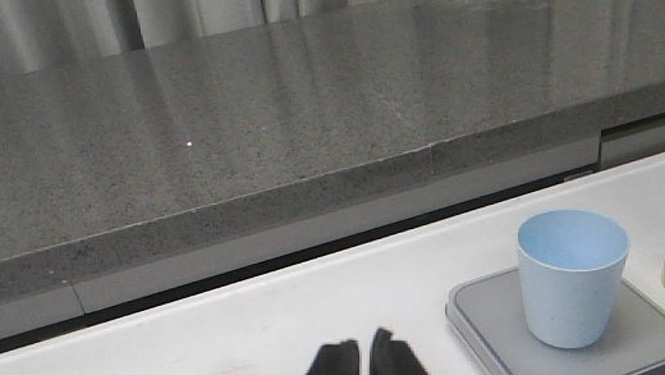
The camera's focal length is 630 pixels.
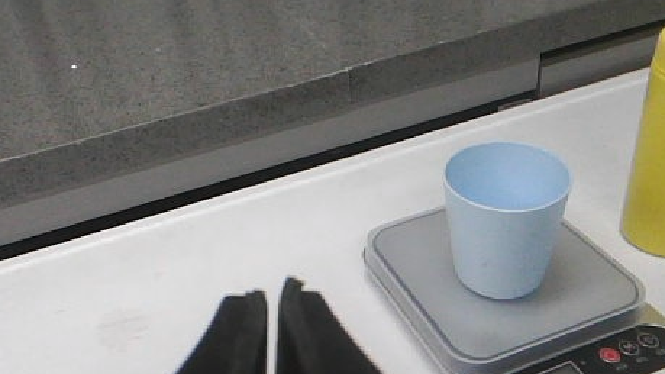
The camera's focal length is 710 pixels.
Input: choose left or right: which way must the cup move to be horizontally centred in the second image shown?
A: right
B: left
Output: B
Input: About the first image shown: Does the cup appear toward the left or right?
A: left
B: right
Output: B
